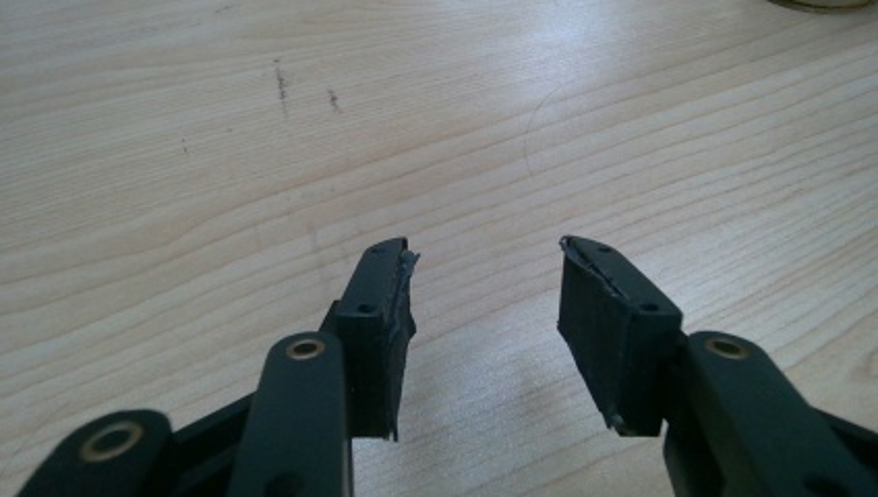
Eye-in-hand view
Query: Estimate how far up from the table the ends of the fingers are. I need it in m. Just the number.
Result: 0.030
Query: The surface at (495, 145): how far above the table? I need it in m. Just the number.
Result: 0.000
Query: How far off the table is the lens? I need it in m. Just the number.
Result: 0.130
